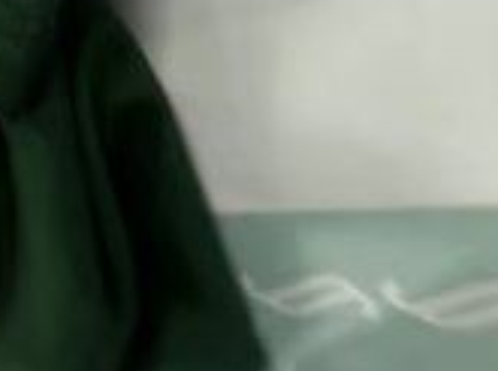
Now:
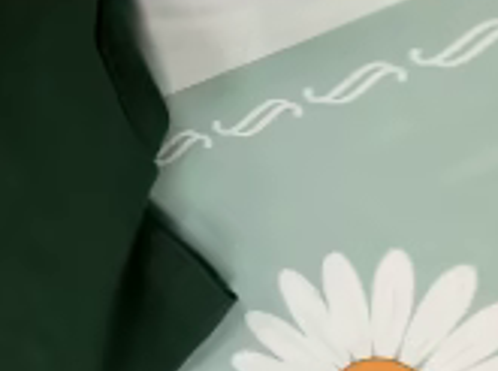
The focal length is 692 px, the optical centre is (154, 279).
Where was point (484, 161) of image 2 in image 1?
out of view
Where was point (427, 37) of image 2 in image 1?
out of view
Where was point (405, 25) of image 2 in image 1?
out of view
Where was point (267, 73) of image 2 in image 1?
out of view
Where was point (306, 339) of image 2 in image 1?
out of view
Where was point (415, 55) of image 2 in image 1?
out of view
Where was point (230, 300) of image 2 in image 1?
out of view
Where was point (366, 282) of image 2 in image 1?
out of view
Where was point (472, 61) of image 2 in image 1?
out of view
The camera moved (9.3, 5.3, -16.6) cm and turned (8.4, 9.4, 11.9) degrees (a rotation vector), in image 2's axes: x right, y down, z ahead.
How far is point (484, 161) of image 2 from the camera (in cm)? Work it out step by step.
In image 1: out of view, so can't triangulate
Depth ≈ 22.2 cm
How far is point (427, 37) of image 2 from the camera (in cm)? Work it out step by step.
In image 1: out of view, so can't triangulate
Depth ≈ 21.7 cm
